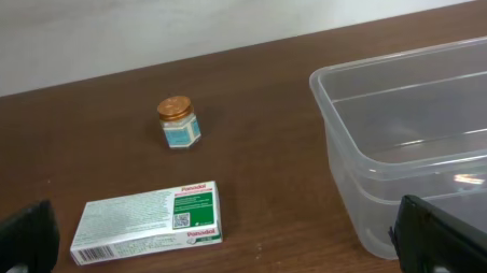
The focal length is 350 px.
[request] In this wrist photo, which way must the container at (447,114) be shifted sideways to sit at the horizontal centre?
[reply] left
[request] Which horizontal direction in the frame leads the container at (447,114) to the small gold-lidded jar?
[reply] left
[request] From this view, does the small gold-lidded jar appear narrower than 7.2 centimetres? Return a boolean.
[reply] true
